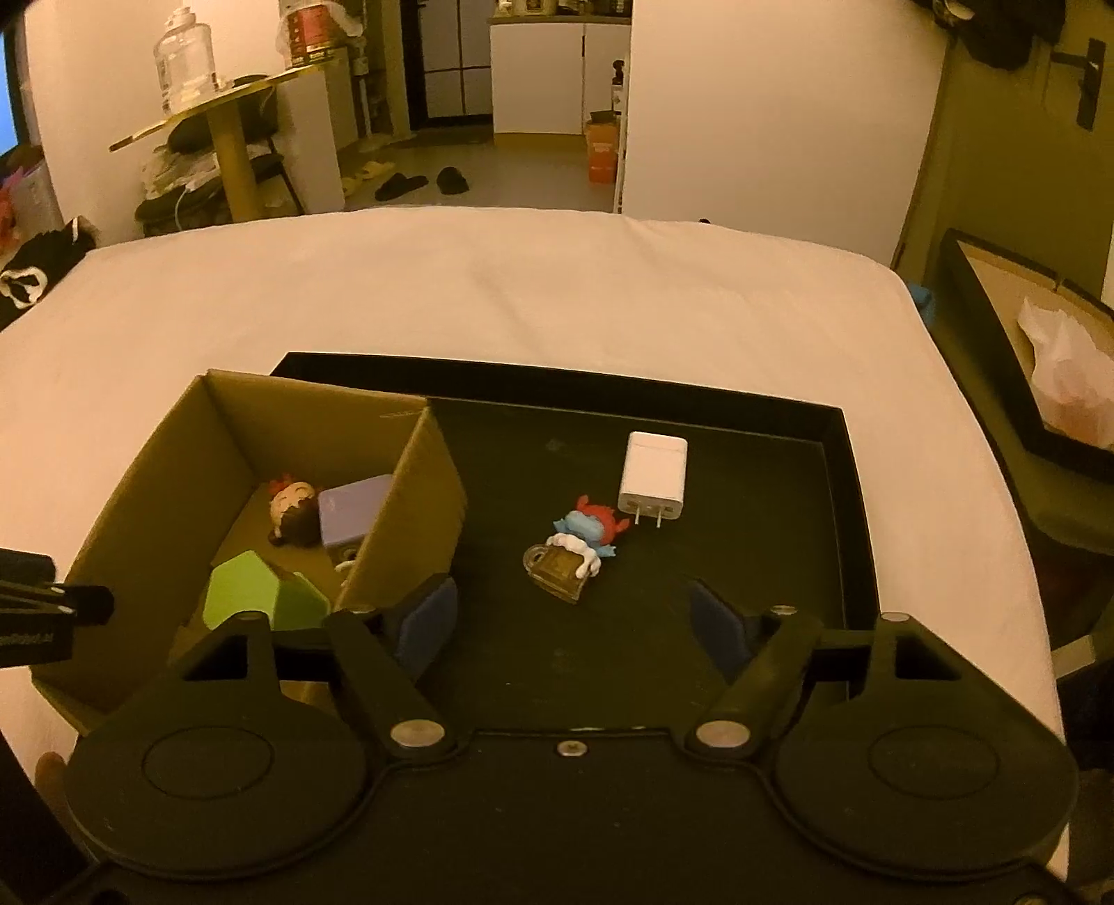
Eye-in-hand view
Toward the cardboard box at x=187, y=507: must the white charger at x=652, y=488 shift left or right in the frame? Left
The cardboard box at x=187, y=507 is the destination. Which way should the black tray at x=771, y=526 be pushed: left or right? Left
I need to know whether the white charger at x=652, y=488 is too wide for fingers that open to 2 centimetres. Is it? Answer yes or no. Yes
